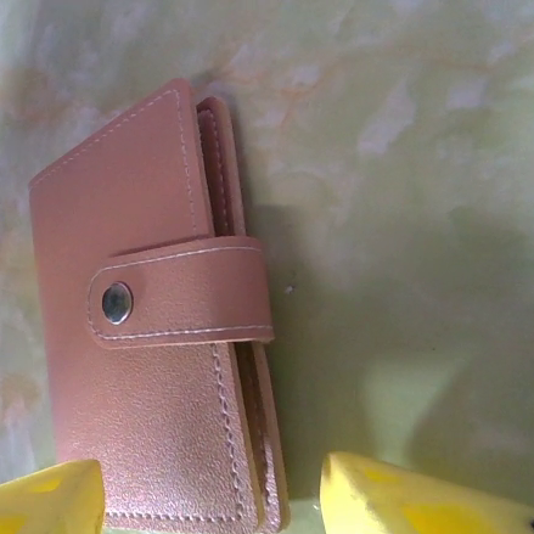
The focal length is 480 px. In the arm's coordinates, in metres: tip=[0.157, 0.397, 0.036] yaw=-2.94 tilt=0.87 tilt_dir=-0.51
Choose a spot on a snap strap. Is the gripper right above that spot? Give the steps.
Snap strap: at (181, 292)
Spot straight below the gripper: (228, 472)
Offset right in the image ≈ -0.007 m
Offset up in the image ≈ 0.037 m
Image right, in the arm's axes = (cos(yaw), sin(yaw)) = (cos(-2.94), sin(-2.94)) = (-0.980, -0.200)
Image up, in the arm's axes = (-sin(yaw), cos(yaw)) = (0.200, -0.980)
Move = offset right · image right + offset up · image up = -0.007 · (-0.980, -0.200) + 0.037 · (0.200, -0.980) = (0.014, -0.035) m
Goal = tip + move = (0.157, 0.397) + (0.014, -0.035) = (0.171, 0.362) m
Length of the move = √(0.014² + (-0.035)²) = 0.038 m
Lined up (within 0.02 m)? 0.038 ≥ 0.02, so no
